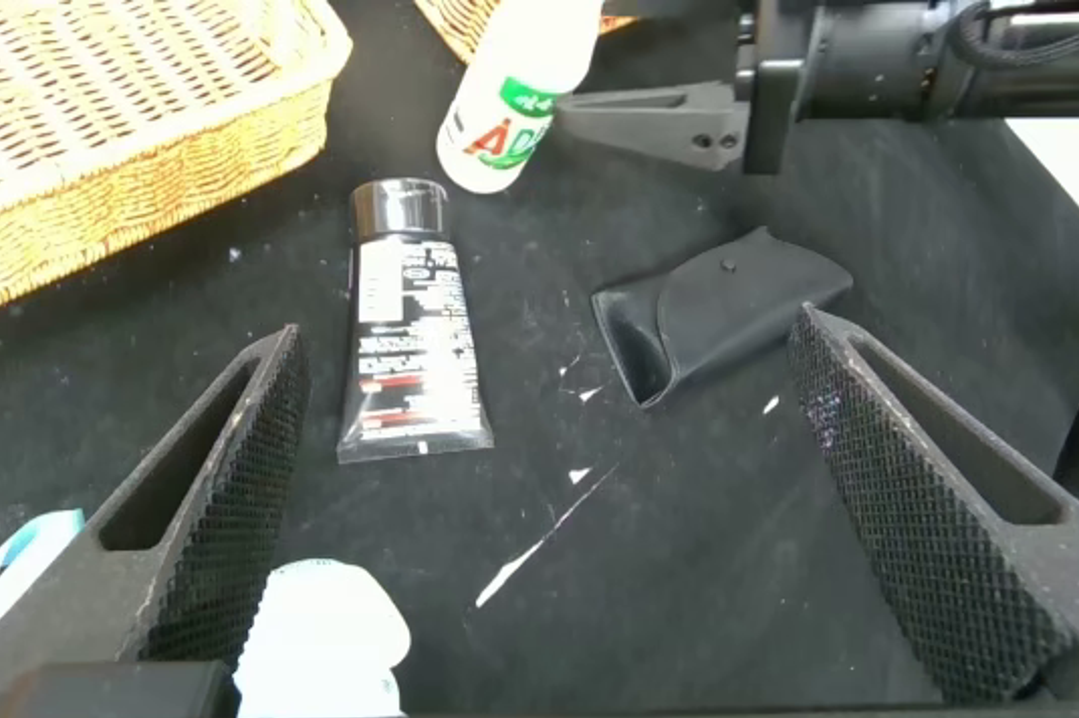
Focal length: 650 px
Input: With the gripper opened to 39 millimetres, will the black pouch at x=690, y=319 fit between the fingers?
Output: Nope.
